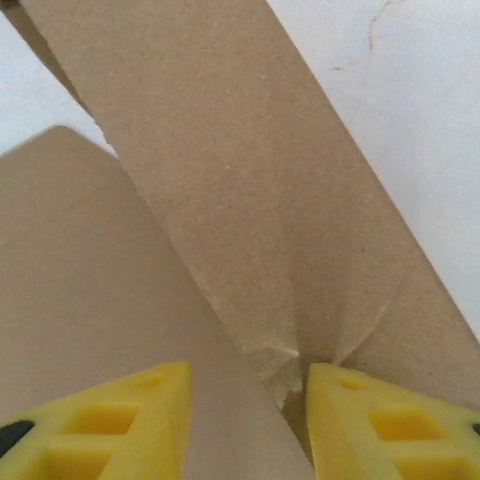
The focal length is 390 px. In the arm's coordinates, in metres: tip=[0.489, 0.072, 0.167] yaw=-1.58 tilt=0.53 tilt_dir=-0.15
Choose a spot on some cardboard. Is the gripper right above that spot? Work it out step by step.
Cardboard: at (223, 129)
Where the gripper would land: (250, 380)
Error right in the image: about -0.008 m
Error up in the image: about 0.060 m
Image right, in the arm's axes = (cos(yaw), sin(yaw)) = (cos(-1.58), sin(-1.58)) = (-0.009, -1.000)
Image up, in the arm's axes = (-sin(yaw), cos(yaw)) = (1.000, -0.009)
Move = error right * image right + error up * image up = -0.008 * (-0.009, -1.000) + 0.060 * (1.000, -0.009) = (0.060, 0.007) m
New position = tip + move = (0.489, 0.072) + (0.060, 0.007) = (0.549, 0.079) m
Distance to move = sqrt(0.060^2 + 0.007^2) = 0.060 m
Lined up (within 0.02 m)? 0.060 >= 0.02, so no
